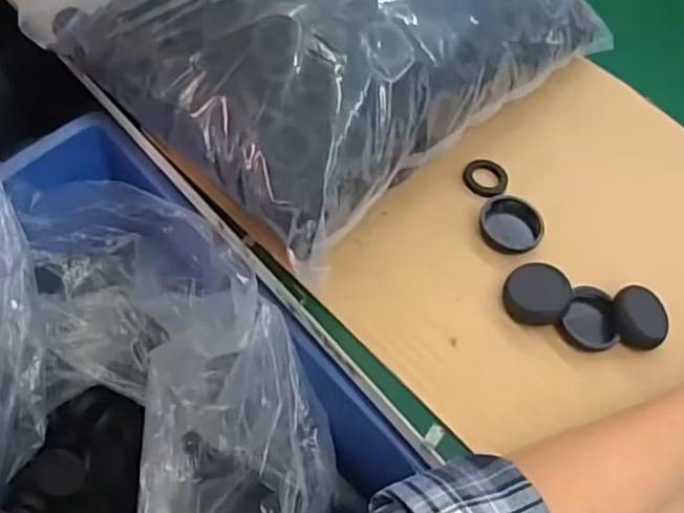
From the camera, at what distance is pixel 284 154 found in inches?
13.43

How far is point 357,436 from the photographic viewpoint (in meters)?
0.394

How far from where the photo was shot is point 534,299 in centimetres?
37.5

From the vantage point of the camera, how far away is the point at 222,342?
374 mm

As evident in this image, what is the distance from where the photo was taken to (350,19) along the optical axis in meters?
0.352

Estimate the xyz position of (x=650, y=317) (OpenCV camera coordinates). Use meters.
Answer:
(0.195, 0.033, 0.373)

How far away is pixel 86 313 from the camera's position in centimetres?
49.8

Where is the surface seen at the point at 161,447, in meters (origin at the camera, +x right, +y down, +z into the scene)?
(-0.126, 0.132, 0.425)

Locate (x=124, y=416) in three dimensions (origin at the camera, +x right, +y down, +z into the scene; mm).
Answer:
(-181, 130, 502)

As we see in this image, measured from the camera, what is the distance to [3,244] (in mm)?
417

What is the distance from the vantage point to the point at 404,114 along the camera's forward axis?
1.199 feet

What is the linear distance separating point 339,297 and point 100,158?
0.890ft

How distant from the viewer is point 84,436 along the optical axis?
0.493 m
